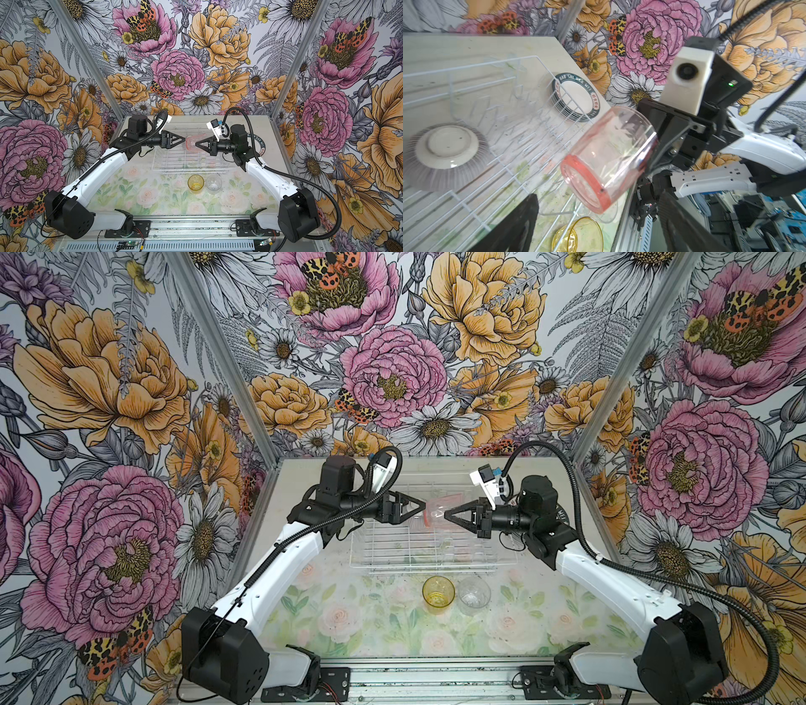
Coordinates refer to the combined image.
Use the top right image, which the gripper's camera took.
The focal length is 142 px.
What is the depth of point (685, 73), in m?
0.153
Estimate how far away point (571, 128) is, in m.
0.505
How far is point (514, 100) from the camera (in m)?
0.415
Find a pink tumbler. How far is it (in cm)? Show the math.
Location: (608, 157)
Endpoints: (574, 194), (647, 119)
Apparent size = sqrt((647 - 574)^2 + (194 - 119)^2) = 105 px
True size: about 10.8 cm
Distance from the camera = focal length * true size / apparent size = 142 * 10.8 / 105 = 14.6 cm
